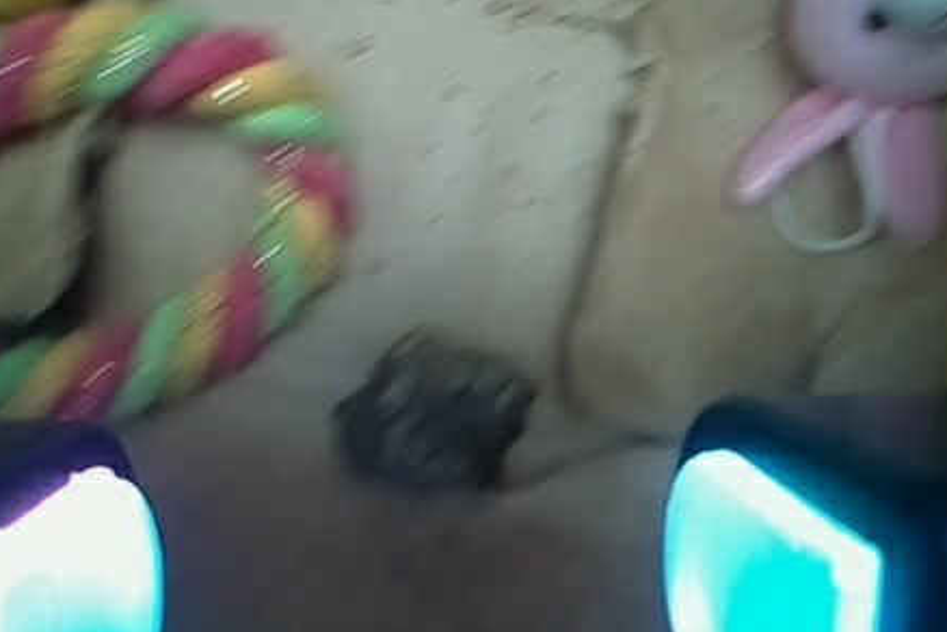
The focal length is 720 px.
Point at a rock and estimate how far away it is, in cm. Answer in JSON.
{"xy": [431, 414], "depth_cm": 14.8}
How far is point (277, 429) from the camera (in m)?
0.16
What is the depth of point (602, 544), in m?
0.15
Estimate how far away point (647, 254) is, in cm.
15.4
